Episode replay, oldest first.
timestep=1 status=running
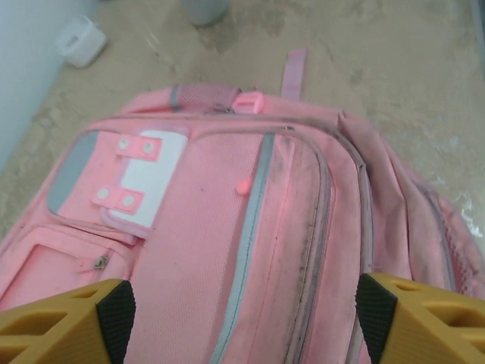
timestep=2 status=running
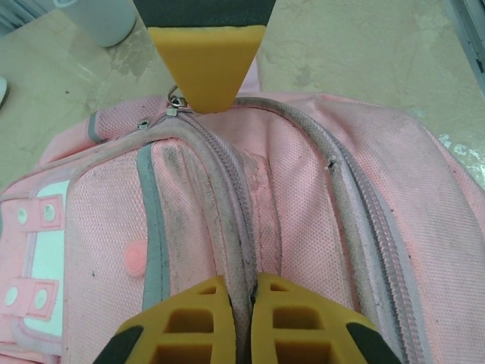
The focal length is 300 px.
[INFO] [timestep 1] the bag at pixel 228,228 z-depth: 9.1 inches
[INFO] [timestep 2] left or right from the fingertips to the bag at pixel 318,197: right
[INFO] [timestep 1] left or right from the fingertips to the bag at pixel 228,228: left
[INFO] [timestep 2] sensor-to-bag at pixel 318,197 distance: 4.2 inches
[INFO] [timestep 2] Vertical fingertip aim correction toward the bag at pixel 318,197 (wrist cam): up
